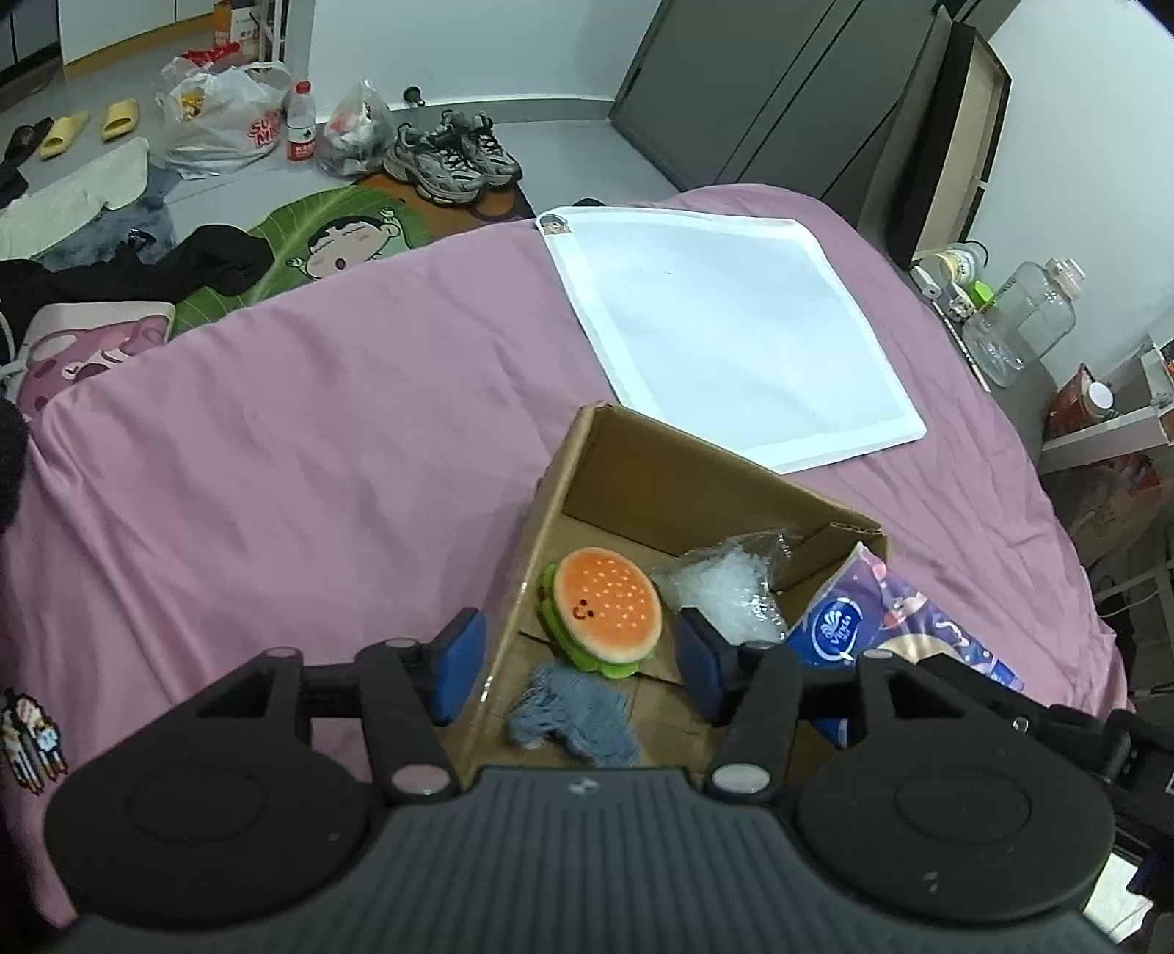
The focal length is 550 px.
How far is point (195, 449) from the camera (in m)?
0.237
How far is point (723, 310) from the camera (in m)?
0.395
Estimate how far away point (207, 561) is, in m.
0.220
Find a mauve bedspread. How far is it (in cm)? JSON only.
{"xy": [320, 472], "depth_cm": 26.0}
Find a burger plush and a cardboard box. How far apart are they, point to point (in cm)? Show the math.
Burger plush: at (601, 607), depth: about 23.7 cm
Cardboard box: at (629, 485), depth: about 25.5 cm
Difference across the image: about 5.6 cm
Depth difference = 25.5 - 23.7 = 1.8 cm
Distance = sqrt(difference across the image^2 + depth difference^2) = sqrt(5.6^2 + 1.8^2) = 5.9 cm
